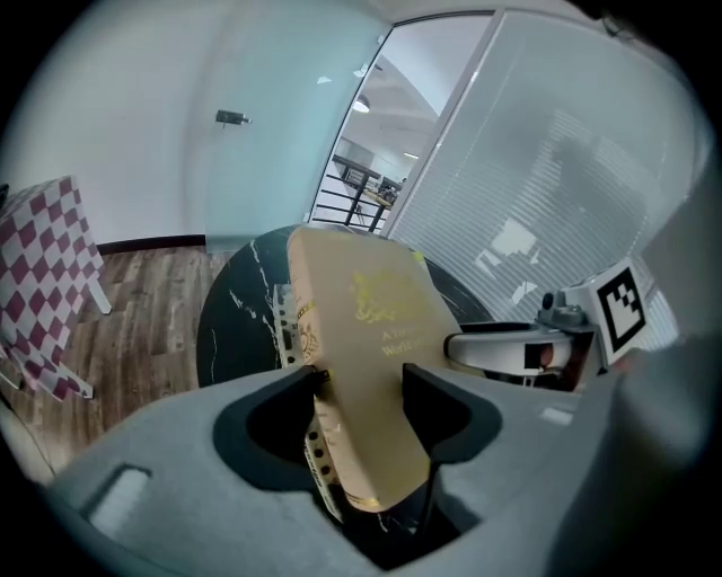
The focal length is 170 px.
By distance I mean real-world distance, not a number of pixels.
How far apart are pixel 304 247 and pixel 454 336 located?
14.3 cm

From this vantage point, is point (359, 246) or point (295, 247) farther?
point (359, 246)

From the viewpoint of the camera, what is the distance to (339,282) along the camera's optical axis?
0.122 meters

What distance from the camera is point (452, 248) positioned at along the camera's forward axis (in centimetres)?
68.9

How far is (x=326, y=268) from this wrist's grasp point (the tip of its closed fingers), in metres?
0.075

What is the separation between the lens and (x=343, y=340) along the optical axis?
4.02 inches

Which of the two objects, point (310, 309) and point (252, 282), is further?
point (252, 282)

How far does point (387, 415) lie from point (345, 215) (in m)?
2.337

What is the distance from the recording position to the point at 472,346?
0.377 ft

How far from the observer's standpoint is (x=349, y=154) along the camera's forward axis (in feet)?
7.900

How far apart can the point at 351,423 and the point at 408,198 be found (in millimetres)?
912

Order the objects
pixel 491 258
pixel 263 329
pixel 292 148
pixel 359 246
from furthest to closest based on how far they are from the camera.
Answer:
pixel 292 148
pixel 491 258
pixel 263 329
pixel 359 246

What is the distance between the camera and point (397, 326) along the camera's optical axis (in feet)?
0.400

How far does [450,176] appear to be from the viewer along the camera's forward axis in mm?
633

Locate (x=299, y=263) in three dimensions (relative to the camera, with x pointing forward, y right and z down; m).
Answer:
(0.121, -0.045, -0.017)

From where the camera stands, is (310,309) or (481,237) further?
(481,237)

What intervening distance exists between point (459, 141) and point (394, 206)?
451 mm

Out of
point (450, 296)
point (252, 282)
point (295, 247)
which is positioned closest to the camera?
point (295, 247)

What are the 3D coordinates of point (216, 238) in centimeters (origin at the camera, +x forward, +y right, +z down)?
(110.3, -116.9, -38.6)

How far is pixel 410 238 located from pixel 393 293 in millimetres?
771

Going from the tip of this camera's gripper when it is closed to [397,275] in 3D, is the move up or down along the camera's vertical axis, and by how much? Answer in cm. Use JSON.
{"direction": "up", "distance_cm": 6.3}

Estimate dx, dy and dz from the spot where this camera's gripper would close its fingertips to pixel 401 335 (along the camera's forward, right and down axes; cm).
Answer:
(0.9, 2.1, -1.7)

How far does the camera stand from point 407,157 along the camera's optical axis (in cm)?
239.4

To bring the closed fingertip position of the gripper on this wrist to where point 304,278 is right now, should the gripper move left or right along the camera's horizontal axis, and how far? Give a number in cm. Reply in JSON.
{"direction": "left", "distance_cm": 4.8}

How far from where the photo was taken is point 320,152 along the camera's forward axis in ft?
3.841

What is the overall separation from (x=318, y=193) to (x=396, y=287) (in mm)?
1603

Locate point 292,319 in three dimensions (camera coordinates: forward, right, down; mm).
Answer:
(186, -78, 39)
